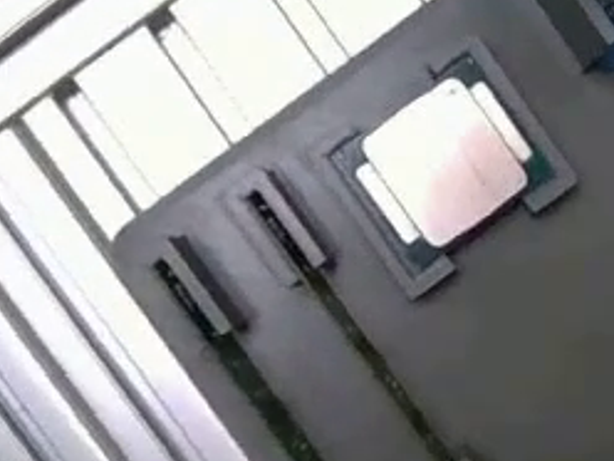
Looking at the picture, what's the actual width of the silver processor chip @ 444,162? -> about 5.0 centimeters
